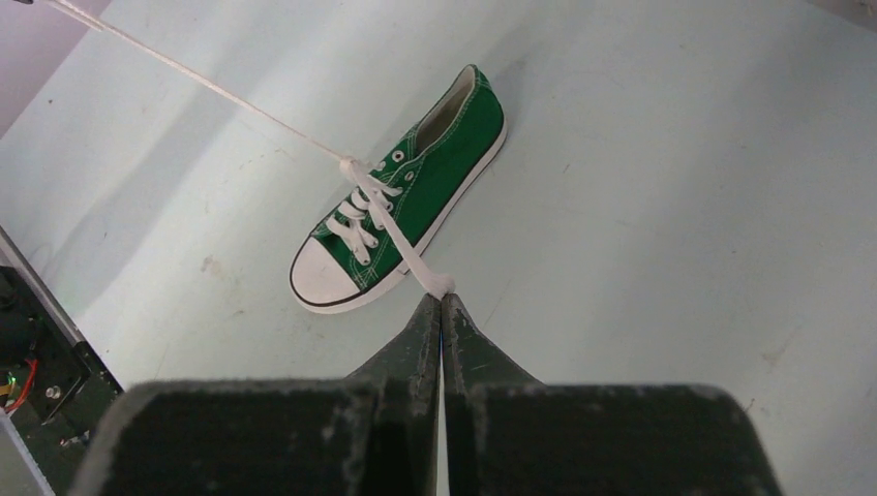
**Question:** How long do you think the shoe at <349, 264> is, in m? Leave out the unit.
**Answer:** 0.255

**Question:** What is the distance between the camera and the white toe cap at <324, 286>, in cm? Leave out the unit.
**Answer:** 40.0

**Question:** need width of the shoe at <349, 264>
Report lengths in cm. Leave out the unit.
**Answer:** 8.3

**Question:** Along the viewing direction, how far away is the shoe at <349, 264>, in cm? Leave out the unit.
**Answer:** 39.6

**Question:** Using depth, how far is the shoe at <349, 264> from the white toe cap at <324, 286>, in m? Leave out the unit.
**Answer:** 0.031

